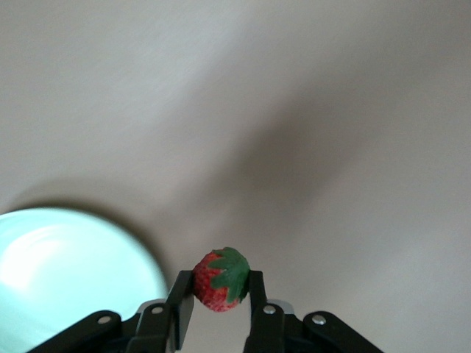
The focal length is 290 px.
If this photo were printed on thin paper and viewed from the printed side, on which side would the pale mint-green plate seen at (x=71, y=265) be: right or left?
left
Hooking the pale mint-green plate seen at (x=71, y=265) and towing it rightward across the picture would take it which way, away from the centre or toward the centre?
toward the centre
